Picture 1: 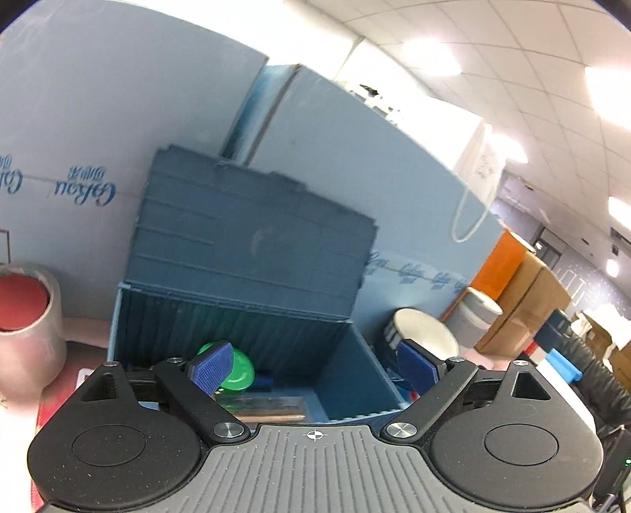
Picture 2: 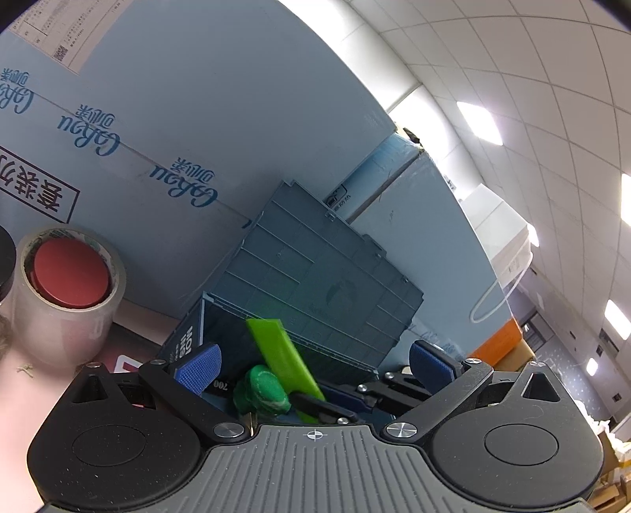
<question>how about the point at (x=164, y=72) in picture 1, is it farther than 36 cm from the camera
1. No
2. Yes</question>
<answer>1</answer>
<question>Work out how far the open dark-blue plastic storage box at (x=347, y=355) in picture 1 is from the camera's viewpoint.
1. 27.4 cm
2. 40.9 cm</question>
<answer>1</answer>
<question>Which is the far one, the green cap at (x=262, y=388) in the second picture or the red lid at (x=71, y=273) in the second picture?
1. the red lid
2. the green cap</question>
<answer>2</answer>
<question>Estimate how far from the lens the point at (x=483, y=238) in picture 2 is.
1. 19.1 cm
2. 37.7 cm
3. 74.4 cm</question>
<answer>2</answer>
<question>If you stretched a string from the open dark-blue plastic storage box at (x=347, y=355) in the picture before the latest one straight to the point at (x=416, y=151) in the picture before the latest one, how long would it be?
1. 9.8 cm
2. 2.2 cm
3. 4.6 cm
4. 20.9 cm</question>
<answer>4</answer>
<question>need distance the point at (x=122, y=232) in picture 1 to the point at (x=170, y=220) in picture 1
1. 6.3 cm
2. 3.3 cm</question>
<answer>1</answer>
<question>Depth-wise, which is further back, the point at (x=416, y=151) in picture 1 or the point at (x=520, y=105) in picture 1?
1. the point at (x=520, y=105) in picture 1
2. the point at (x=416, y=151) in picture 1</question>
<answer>1</answer>
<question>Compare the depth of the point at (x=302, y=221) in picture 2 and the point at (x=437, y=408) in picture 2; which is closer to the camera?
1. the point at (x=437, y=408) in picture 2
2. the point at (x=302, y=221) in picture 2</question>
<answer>1</answer>
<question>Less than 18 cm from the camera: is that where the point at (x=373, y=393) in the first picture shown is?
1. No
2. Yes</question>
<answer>1</answer>
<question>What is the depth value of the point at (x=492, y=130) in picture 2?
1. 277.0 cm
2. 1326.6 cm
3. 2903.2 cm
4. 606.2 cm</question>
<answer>1</answer>
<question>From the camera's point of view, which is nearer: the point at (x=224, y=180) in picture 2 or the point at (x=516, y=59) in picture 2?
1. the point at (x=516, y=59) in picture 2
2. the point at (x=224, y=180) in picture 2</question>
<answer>2</answer>
